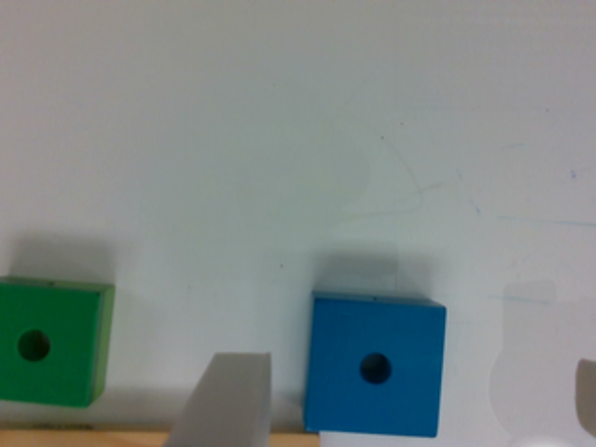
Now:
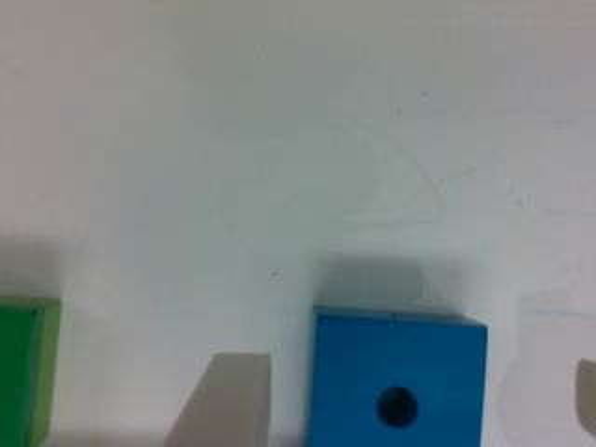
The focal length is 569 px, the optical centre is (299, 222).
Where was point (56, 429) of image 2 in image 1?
[110, 385]
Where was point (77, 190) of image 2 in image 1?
[126, 199]
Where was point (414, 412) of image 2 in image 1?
[388, 372]
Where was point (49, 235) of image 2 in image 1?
[105, 234]
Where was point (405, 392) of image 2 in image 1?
[382, 357]
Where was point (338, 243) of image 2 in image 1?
[332, 240]
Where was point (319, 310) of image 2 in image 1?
[316, 294]
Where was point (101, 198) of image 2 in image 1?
[145, 205]
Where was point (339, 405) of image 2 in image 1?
[331, 367]
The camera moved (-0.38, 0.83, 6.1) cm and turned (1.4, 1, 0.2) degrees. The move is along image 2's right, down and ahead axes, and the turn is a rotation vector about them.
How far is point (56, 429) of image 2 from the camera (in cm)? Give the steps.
In image 1: (110, 385)
Lens distortion: small
With the camera's turn undone = (110, 385) rotated by (-1.4, -1, -0.2) degrees = (98, 402)
Parallax in x = 98 - 56 = 42 px
Pixels from centre = 98 - 299 = -201 px
Depth = (focal length * move right - pixels from centre * move ahead) / parallax = (569 * (-0.38) - (-201) * 6.1) / 42 = (-216.22 - (-1226.1)) / 42 = 1009.88 / 42 = 24.0 cm
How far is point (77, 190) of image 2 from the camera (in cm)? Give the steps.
In image 1: (126, 199)
Lens distortion: small
With the camera's turn undone = (126, 199) rotated by (-1.4, -1, -0.2) degrees = (115, 213)
Parallax in x = 115 - 77 = 38 px
Pixels from centre = 115 - 299 = -184 px
Depth = (focal length * move right - pixels from centre * move ahead) / parallax = (569 * (-0.38) - (-184) * 6.1) / 38 = (-216.22 - (-1122.4)) / 38 = 906.18 / 38 = 23.8 cm
